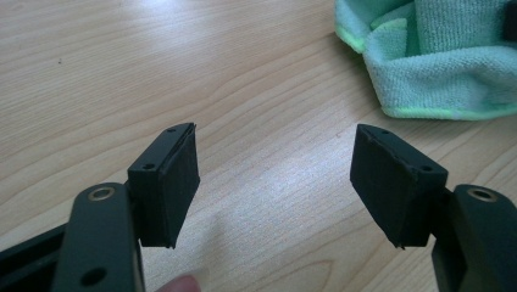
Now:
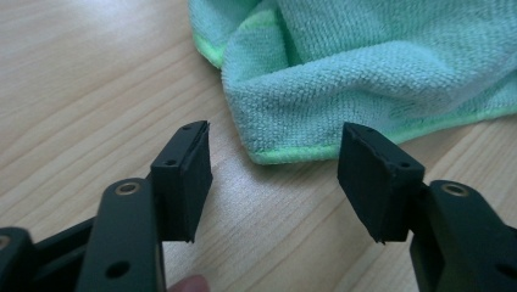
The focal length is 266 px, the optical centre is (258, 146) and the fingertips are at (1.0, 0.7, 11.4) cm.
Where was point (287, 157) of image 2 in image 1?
[417, 113]
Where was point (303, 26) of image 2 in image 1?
[434, 29]
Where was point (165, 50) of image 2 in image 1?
[307, 44]
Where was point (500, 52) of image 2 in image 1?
out of view
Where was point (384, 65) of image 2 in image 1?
[498, 56]
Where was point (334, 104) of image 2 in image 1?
[453, 81]
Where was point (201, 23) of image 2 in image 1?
[347, 20]
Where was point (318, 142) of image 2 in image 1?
[440, 106]
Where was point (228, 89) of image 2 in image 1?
[377, 64]
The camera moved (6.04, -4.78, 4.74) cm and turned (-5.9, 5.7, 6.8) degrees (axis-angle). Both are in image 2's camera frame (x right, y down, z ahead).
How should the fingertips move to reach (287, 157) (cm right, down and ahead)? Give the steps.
Same point in image 1: (417, 113)
Lens distortion: small
Corrected for the turn = (417, 113) rotated by (5.9, -5.7, -6.8) degrees = (380, 71)
Parallax in x = 380 - 287 = 93 px
Pixels from centre = 380 - 258 = 122 px
Depth = (focal length × move right - pixels from centre × move ahead) / parallax = (266 × 6.04 - 122 × 4.74) / 93 = (1606.64 - 578.28) / 93 = 1028.36 / 93 = 11.1 cm
Right of the camera = (x - centre x) × depth / focal length = (287 - 258) × 11.1 / 266 = 1.2 cm
Down from the camera = (y - centre y) × depth / focal length = (157 - 146) × 11.1 / 266 = 0.5 cm
Offset = (right, down, depth) - fingertips = (1.2, 0.5, 11.1) - (1.0, 0.7, 11.4) = (0.2, -0.2, -0.3) cm
Between the fingers? yes
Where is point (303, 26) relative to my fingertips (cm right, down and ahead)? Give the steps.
Same point in image 1: (434, 29)
Lens distortion: small
Corrected for the turn = (434, 29) rotated by (5.9, -5.7, -6.8) degrees = (390, -16)
Parallax in x = 390 - 303 = 87 px
Pixels from centre = 390 - 258 = 132 px
Depth = (focal length × move right - pixels from centre × move ahead) / parallax = (266 × 6.04 - 132 × 4.74) / 87 = (1606.64 - 625.68) / 87 = 980.96 / 87 = 11.3 cm
Right of the camera = (x - centre x) × depth / focal length = (303 - 258) × 11.3 / 266 = 1.9 cm
Down from the camera = (y - centre y) × depth / focal length = (26 - 146) × 11.3 / 266 = -5.1 cm
Offset = (right, down, depth) - fingertips = (1.9, -5.1, 11.3) - (1.0, 0.7, 11.4) = (0.9, -5.8, -0.1) cm
Between the fingers? no
